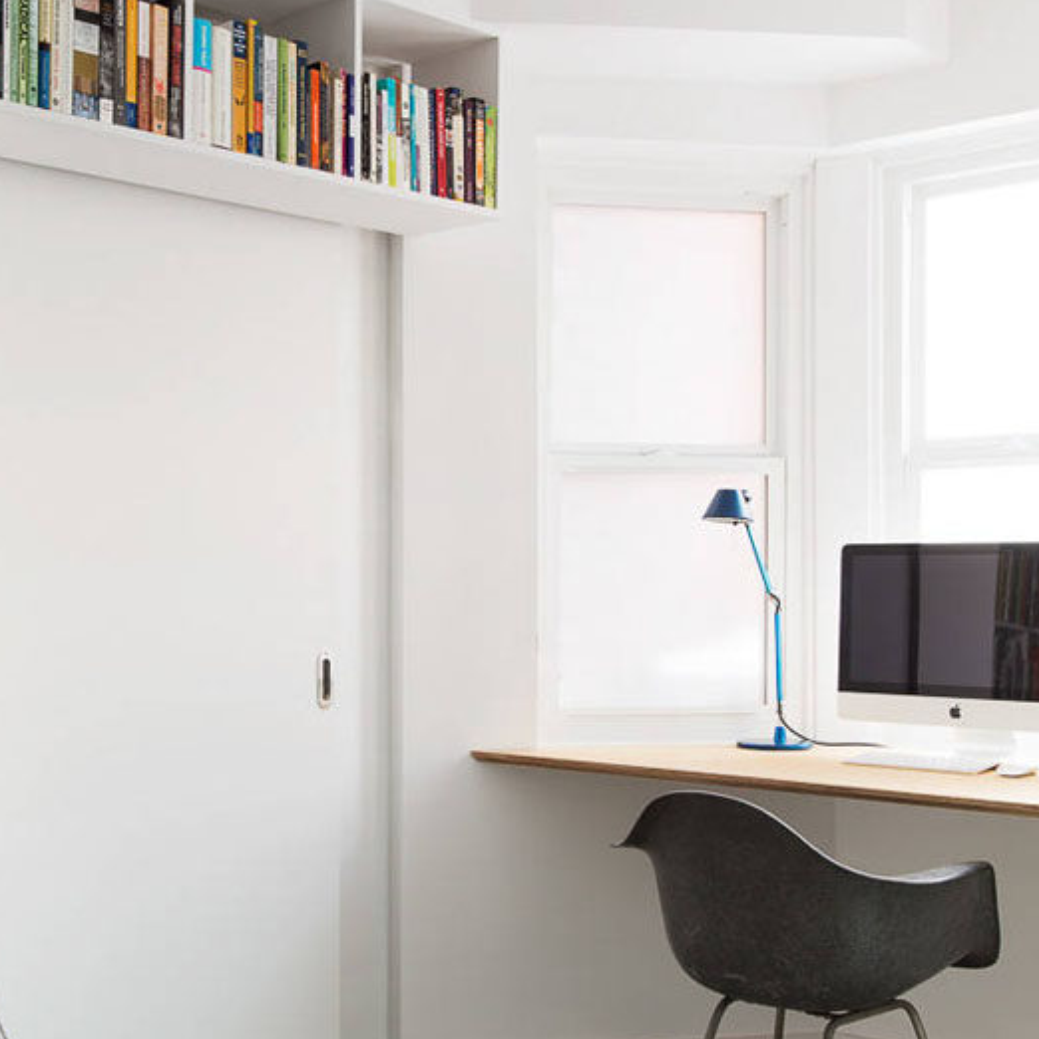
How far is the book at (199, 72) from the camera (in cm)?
314.5
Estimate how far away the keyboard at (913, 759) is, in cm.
365.2
